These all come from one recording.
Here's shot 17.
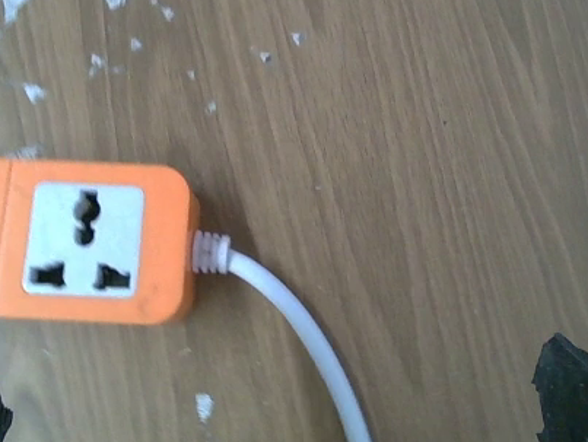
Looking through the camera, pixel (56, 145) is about 204 mm away.
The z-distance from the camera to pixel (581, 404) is 85 mm.
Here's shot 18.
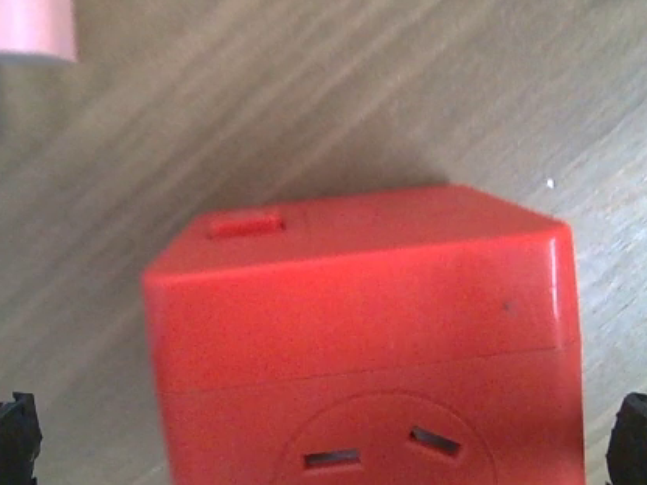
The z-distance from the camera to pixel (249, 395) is 80 mm.
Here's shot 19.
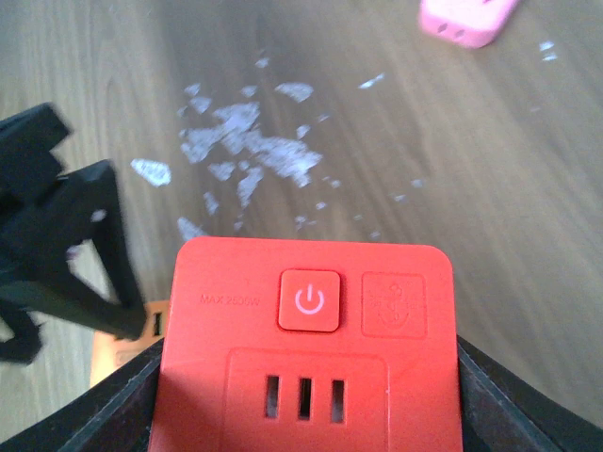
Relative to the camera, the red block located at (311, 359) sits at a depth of 71 mm.
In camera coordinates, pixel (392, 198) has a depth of 232 mm.
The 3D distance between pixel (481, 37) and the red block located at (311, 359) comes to 265 mm.
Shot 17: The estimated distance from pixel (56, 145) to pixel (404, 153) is 129 mm.
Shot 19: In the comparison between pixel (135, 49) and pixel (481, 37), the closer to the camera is pixel (481, 37).
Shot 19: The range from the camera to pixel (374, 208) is 232 mm.
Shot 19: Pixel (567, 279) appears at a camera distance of 201 mm.
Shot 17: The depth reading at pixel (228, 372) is 196 mm.
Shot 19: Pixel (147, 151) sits 274 mm from the camera.
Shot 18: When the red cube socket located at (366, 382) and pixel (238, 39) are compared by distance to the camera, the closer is the red cube socket located at (366, 382).
